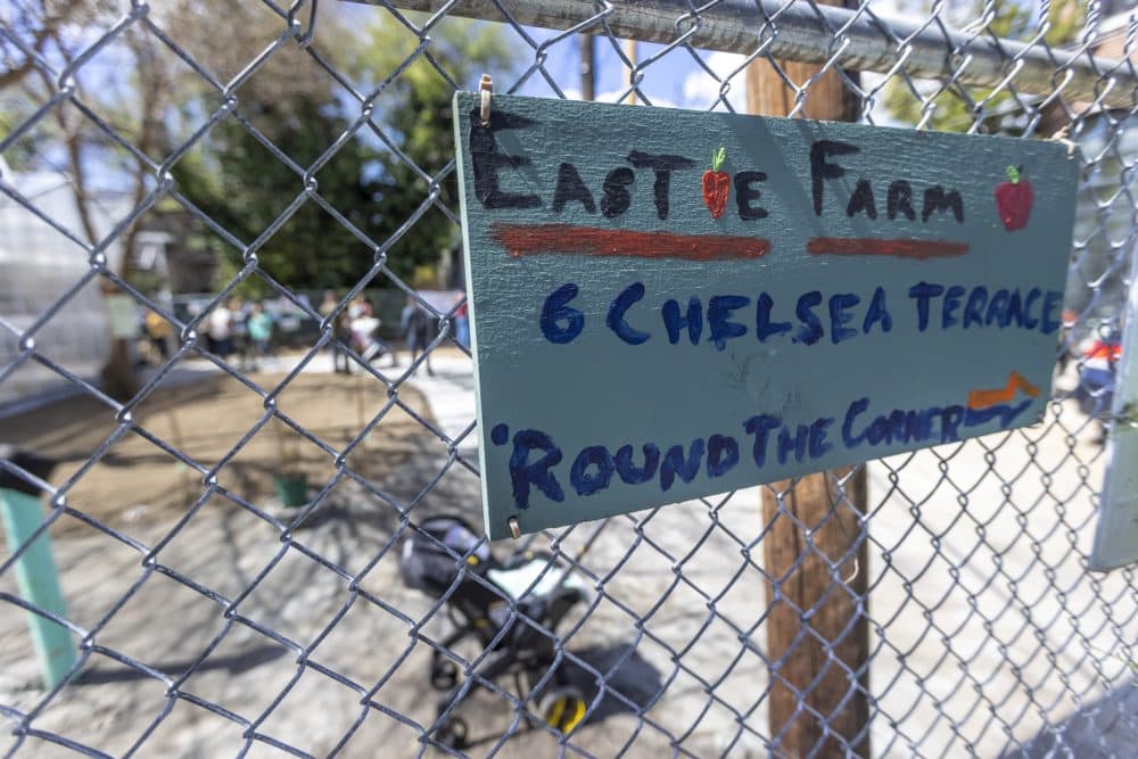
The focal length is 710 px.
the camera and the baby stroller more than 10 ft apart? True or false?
False.
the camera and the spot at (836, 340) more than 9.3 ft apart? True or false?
False.
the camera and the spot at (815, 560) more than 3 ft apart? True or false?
True.
